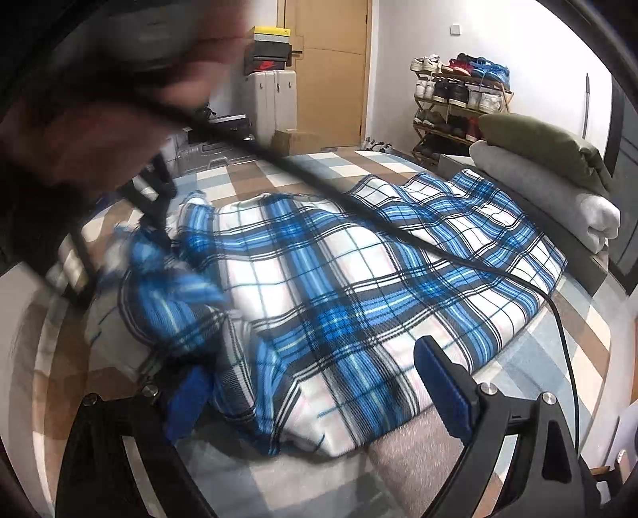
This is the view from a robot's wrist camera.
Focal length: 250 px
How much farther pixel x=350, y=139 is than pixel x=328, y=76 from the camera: 0.54 metres.
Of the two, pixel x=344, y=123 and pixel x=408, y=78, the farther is pixel x=344, y=123.
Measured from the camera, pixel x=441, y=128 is 1.21 metres away.
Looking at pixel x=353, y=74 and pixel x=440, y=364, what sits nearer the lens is pixel x=440, y=364.
